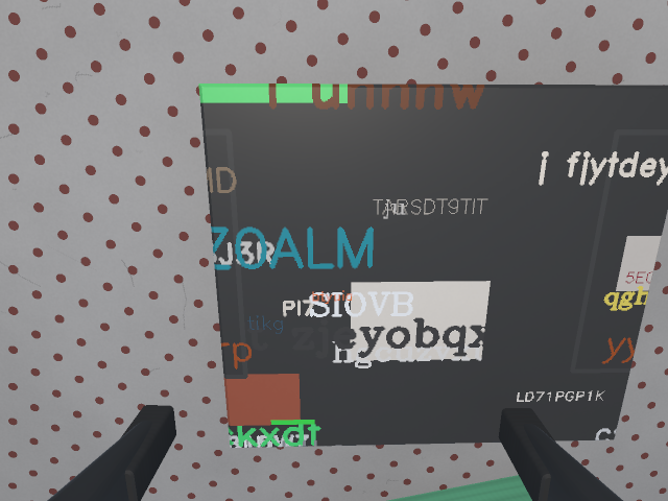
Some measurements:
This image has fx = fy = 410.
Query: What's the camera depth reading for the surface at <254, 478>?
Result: 15.2 cm.
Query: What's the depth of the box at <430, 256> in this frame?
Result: 10.3 cm.
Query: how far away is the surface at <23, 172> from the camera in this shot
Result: 11.8 cm.
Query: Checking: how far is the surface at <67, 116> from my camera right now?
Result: 11.4 cm.
